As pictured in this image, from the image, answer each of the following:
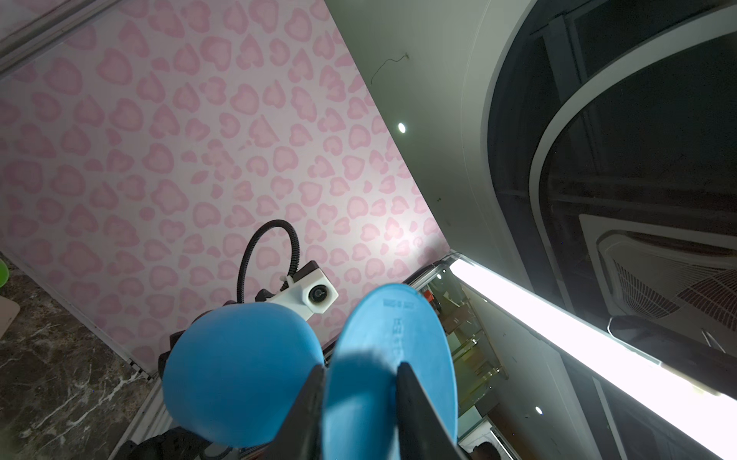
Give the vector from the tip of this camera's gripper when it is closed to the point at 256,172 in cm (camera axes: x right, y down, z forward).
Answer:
(-28.8, -20.4, 64.0)

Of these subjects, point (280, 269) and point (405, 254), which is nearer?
point (280, 269)

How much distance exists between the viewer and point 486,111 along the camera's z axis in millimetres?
1935

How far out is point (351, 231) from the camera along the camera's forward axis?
0.835m

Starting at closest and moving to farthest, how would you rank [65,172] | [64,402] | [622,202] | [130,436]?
[64,402]
[130,436]
[65,172]
[622,202]

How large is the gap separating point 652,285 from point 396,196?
6.225ft

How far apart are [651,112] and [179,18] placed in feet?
6.820

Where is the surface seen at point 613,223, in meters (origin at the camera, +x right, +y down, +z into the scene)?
(1.586, -0.039, 1.599)

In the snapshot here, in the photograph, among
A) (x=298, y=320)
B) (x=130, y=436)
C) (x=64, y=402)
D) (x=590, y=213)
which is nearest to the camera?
(x=298, y=320)

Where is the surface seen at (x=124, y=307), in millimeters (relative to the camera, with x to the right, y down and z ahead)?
(-649, 201, 715)

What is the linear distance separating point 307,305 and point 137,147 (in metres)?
0.689

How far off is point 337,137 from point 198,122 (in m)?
0.367

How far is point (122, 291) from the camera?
70.6 cm

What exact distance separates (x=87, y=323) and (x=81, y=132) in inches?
17.51

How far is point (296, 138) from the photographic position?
742 millimetres

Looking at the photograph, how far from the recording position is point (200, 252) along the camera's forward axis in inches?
29.14

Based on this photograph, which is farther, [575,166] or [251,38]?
[575,166]

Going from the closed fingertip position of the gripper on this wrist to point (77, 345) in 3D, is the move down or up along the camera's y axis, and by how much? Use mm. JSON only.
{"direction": "down", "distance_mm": 196}

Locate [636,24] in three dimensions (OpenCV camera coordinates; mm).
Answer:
(1357, -938, 1259)

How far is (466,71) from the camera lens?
185.5 centimetres

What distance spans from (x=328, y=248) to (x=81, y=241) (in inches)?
24.96

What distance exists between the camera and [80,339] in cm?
60.1

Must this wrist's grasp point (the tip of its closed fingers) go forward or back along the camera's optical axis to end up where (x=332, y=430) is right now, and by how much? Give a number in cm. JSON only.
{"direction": "back", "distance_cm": 2.3}

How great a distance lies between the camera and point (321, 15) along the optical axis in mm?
689

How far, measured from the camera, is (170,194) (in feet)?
2.272

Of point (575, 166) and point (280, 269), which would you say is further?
point (575, 166)

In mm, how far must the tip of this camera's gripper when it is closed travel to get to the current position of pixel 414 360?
23
